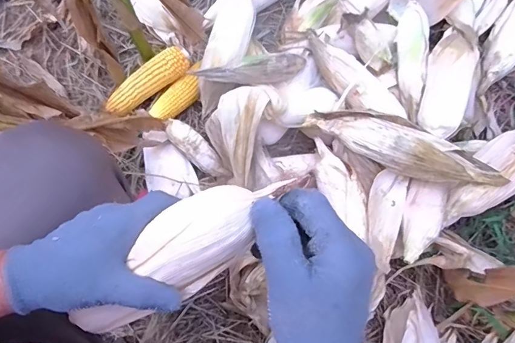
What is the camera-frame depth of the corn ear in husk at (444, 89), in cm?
74.7
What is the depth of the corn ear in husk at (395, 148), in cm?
67.6
